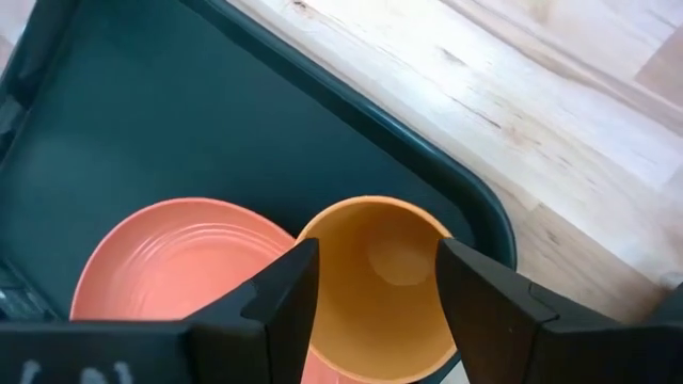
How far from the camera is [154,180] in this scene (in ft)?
1.009

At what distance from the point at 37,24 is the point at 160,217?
8.86 inches

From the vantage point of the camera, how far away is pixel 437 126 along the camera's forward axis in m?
0.238

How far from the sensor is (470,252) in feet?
0.302

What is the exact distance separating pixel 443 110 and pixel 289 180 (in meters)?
0.124

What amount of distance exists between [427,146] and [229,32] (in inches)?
7.33

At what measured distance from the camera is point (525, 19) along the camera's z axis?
0.220 meters

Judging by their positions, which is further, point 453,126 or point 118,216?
point 118,216

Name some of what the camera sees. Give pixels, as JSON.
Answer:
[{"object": "cup", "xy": [376, 285]}]

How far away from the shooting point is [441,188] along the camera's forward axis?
0.770 ft

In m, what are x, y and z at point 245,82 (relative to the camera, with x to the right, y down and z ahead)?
(-0.080, -0.091, 0.278)

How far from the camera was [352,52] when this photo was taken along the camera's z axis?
254 millimetres

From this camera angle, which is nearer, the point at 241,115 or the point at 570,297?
the point at 570,297

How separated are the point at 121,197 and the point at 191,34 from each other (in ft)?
0.529

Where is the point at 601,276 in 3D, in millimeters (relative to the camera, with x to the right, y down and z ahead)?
(156, 49, 210)

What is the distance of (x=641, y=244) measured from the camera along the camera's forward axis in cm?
20.4

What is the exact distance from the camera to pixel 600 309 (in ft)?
0.691

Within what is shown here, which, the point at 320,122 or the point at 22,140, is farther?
the point at 22,140
